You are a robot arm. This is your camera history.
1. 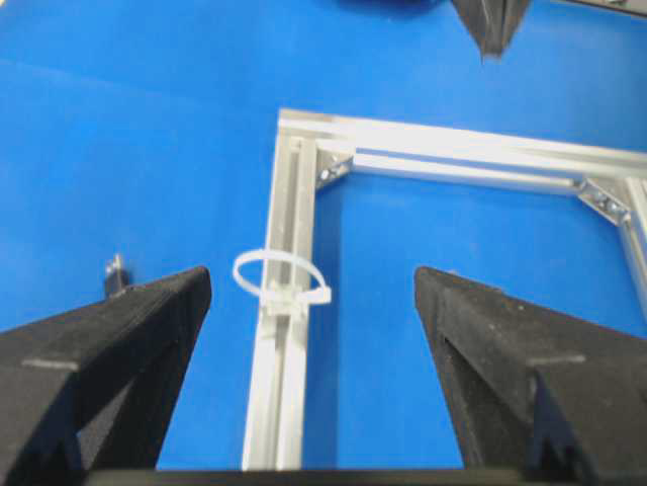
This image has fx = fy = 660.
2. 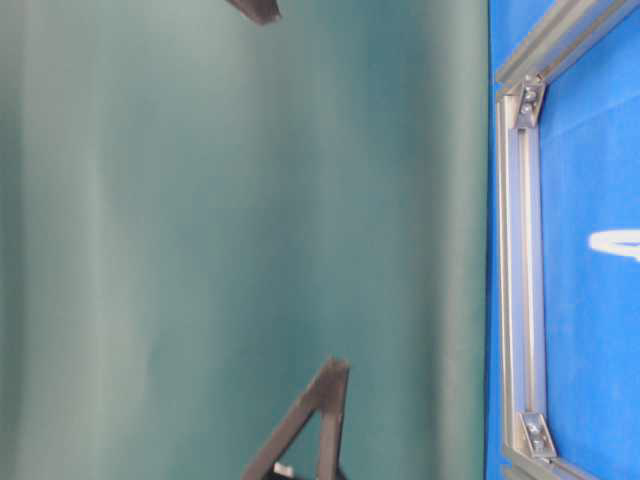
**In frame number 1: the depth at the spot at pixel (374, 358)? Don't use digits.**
Sixteen inches

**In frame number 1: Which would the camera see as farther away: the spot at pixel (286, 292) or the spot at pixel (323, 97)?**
The spot at pixel (323, 97)

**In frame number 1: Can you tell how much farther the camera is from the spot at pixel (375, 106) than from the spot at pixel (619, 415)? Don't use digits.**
Eighteen inches

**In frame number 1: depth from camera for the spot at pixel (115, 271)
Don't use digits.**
Sixteen inches

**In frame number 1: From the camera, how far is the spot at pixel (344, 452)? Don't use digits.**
Fourteen inches

